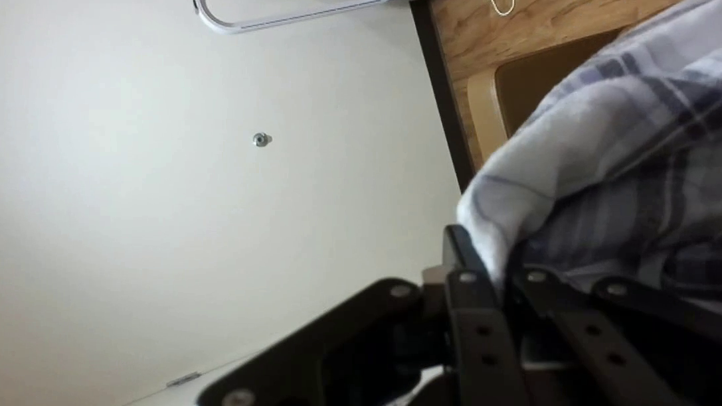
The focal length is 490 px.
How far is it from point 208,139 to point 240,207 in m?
0.314

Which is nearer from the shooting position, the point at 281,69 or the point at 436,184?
the point at 281,69

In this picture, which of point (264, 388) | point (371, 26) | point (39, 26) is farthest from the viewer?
point (371, 26)

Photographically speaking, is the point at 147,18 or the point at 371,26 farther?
the point at 371,26

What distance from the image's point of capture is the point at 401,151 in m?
2.355

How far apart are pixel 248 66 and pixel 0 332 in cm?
140.7

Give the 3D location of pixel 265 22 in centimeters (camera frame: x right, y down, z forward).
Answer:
(-33.9, -64.5, 177.7)

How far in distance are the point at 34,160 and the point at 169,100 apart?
0.538 meters

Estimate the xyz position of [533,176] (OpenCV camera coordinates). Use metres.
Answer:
(0.050, -0.008, 0.140)

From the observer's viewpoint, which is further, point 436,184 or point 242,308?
point 436,184

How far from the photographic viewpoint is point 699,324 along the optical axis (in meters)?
0.102

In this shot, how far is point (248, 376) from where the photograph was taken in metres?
0.092

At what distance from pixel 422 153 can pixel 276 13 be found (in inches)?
35.96

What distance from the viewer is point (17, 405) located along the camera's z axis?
194.8 centimetres

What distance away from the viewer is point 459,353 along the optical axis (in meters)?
0.089

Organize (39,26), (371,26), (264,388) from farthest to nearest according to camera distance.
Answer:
(371,26) → (39,26) → (264,388)

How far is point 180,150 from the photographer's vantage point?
81.56 inches

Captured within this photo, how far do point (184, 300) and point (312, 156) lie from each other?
82.2 centimetres

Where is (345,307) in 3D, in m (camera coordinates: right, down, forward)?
(-0.003, 0.024, 0.114)

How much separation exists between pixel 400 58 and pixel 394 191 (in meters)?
0.641

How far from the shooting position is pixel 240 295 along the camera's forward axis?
7.040ft

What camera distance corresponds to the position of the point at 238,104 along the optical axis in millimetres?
2131

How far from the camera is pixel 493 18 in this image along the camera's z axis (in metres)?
1.909
